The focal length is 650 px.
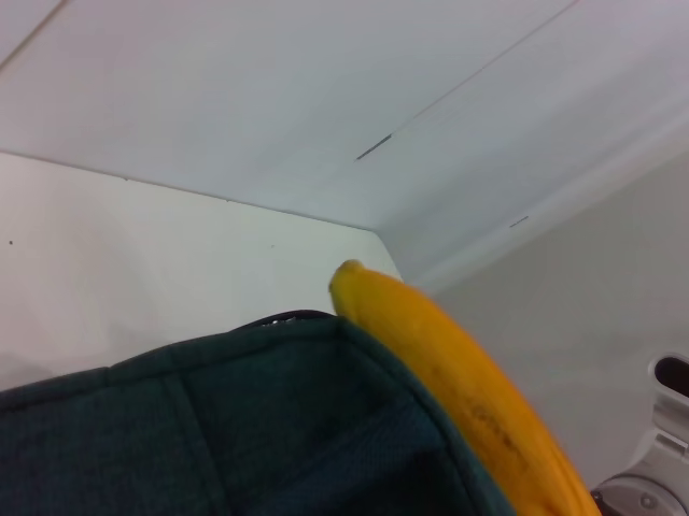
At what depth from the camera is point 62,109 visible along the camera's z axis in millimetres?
396

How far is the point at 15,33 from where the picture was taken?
0.331 metres

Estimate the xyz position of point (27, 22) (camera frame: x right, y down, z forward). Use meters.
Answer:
(-0.153, -0.118, 0.327)

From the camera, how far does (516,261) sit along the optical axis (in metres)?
1.532

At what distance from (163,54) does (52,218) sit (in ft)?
0.403

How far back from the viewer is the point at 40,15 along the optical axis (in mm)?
327

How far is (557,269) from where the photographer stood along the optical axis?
1.505m

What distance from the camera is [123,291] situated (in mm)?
428

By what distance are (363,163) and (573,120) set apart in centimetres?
34.5

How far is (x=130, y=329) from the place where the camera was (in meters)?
0.414

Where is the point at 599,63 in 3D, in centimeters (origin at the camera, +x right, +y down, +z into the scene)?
(28.5, -21.5, 72.1)

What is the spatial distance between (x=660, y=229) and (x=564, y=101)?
0.800 meters

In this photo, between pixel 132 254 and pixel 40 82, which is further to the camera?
pixel 132 254

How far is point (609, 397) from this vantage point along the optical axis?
4.863ft

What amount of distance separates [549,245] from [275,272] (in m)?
1.046

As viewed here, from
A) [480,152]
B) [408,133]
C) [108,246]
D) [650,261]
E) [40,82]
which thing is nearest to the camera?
[40,82]

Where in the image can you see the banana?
[452, 376]

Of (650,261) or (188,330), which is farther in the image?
(650,261)
